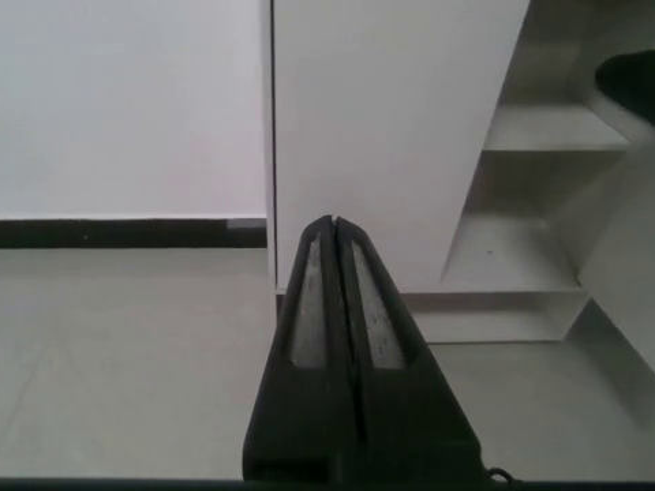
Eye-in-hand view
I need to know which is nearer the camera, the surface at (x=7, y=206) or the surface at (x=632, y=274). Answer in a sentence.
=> Of the surface at (x=7, y=206) and the surface at (x=632, y=274), nearest the camera position is the surface at (x=632, y=274).
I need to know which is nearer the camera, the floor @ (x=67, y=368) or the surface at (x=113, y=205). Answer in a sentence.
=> Of the floor @ (x=67, y=368) and the surface at (x=113, y=205), nearest the camera position is the floor @ (x=67, y=368).
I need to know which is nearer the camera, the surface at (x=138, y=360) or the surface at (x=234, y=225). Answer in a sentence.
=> Of the surface at (x=138, y=360) and the surface at (x=234, y=225), nearest the camera position is the surface at (x=138, y=360).
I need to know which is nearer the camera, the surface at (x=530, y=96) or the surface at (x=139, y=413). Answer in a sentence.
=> Of the surface at (x=530, y=96) and the surface at (x=139, y=413), nearest the camera position is the surface at (x=139, y=413).
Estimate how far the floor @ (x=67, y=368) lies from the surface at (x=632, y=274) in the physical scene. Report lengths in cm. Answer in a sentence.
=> The actual distance between the surface at (x=632, y=274) and the floor @ (x=67, y=368) is close to 94 cm.
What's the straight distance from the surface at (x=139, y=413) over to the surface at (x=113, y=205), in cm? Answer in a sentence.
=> Going straight from the surface at (x=139, y=413) to the surface at (x=113, y=205) covers 44 cm.
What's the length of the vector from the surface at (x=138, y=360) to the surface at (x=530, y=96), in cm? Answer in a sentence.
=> The actual distance between the surface at (x=138, y=360) and the surface at (x=530, y=96) is close to 84 cm.
